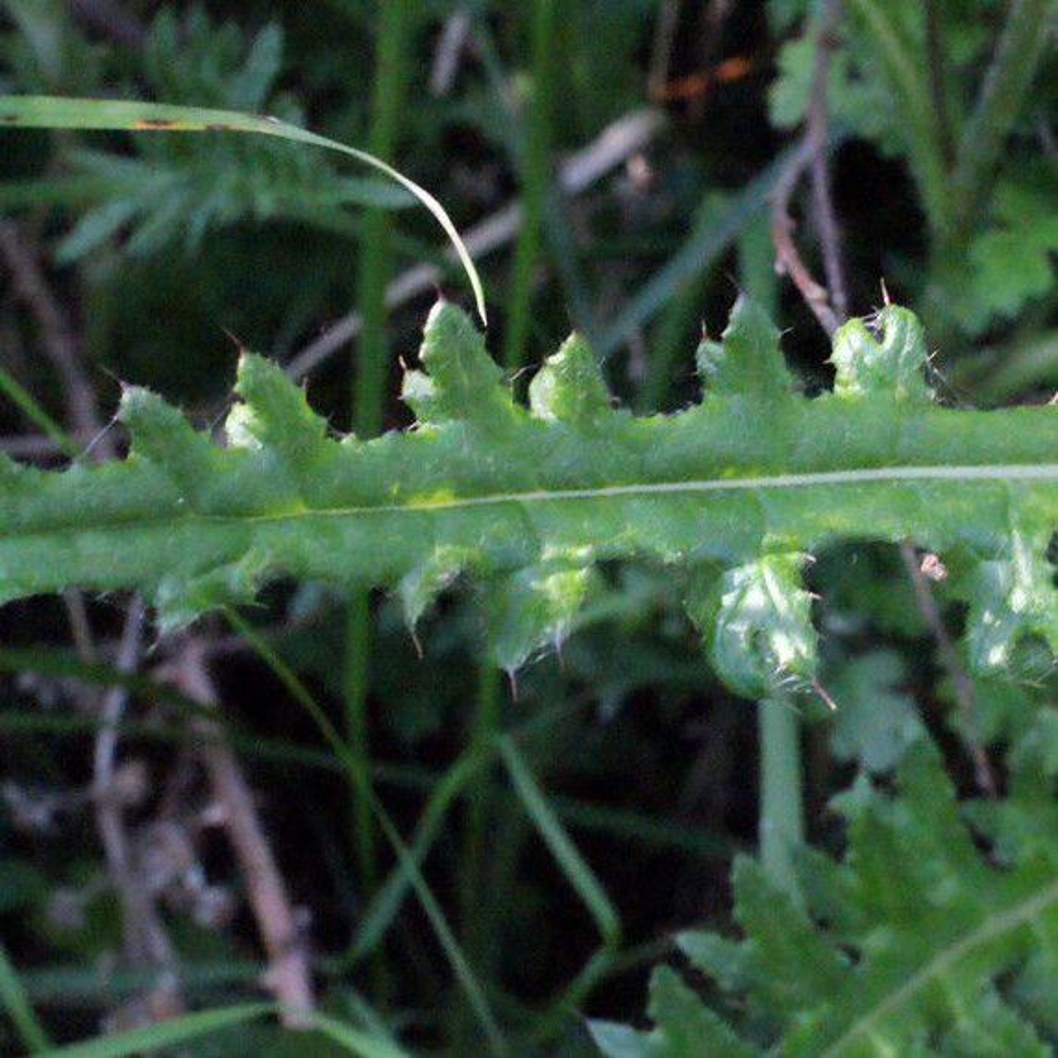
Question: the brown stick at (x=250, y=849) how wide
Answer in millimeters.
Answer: ~9 millimeters

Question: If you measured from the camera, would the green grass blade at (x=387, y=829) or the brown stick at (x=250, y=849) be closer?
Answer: the green grass blade

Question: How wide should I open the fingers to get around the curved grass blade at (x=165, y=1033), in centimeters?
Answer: ~0.5 centimeters

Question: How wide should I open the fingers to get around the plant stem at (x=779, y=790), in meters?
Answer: ~0.009 meters

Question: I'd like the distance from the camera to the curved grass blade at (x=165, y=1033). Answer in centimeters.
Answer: ~45.3 centimeters

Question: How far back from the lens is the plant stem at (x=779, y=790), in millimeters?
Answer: ~517 millimeters

